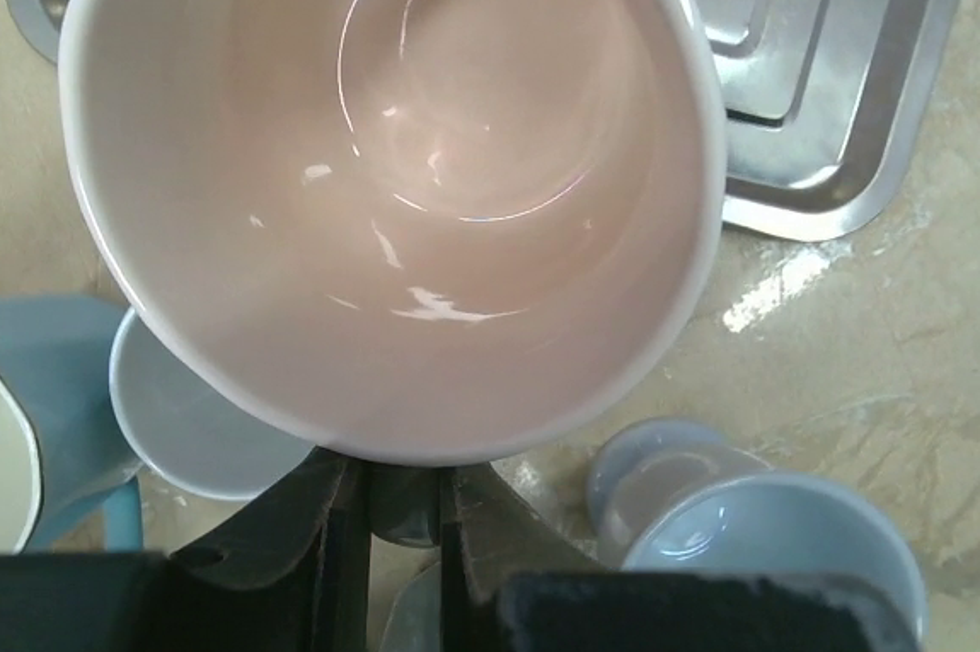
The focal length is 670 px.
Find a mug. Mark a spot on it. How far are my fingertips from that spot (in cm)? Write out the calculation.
Where the fingertips would meet: pixel (408, 423), depth ~ 14.8 cm
Mug: pixel (682, 503), depth ~ 17.7 cm
Forward = object depth - fingertip depth = 17.7 - 14.8 = 2.9 cm
Right of the fingertips ~ 7.2 cm
Down from the fingertips ~ 2.6 cm
Distance = sqrt(forward**2 + right**2 + down**2) = sqrt(2.9**2 + 7.2**2 + 2.6**2) = 8.2 cm
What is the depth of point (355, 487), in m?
0.10
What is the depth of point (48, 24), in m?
0.25
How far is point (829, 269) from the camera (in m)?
0.26
